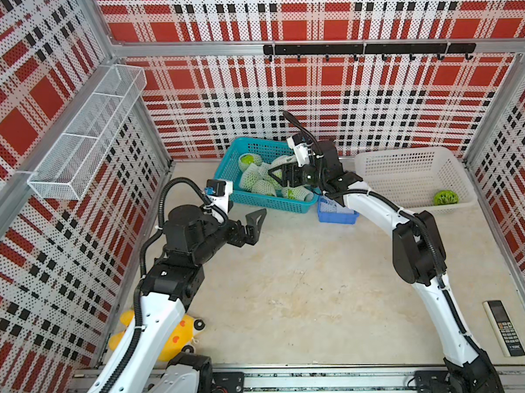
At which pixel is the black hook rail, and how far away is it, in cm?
(274, 49), 89.6 cm
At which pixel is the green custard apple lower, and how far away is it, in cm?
(442, 197), 103.1 cm
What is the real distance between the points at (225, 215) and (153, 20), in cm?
61.5
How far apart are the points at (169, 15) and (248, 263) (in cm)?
72.5
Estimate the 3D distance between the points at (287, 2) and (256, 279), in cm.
76.4
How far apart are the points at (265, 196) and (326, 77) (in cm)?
42.5
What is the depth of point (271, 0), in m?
0.83
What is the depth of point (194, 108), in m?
1.10
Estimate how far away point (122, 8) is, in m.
0.85
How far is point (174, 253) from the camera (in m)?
0.56
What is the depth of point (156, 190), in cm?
121.3
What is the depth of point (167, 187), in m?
0.54
